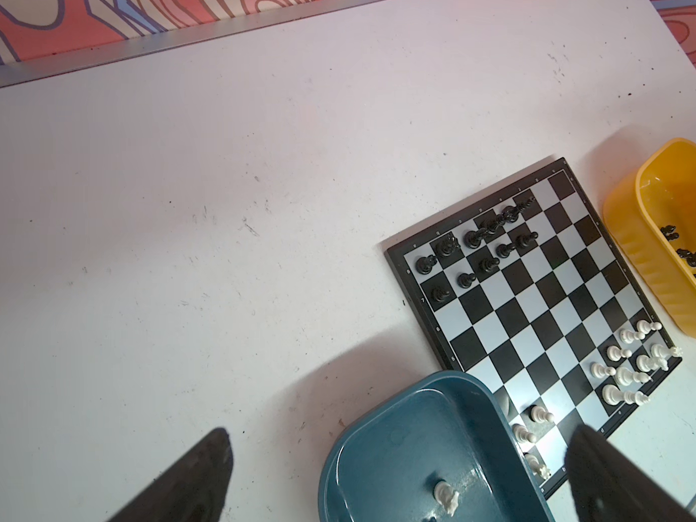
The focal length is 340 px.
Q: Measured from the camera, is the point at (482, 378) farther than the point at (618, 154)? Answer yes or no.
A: No
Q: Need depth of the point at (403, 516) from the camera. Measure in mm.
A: 310 mm, roughly.
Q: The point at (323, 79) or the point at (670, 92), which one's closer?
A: The point at (323, 79).
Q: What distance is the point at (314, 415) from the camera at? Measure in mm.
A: I'd estimate 326 mm.
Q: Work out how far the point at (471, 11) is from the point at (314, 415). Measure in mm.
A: Just about 547 mm.
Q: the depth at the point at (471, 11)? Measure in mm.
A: Roughly 474 mm from the viewpoint.
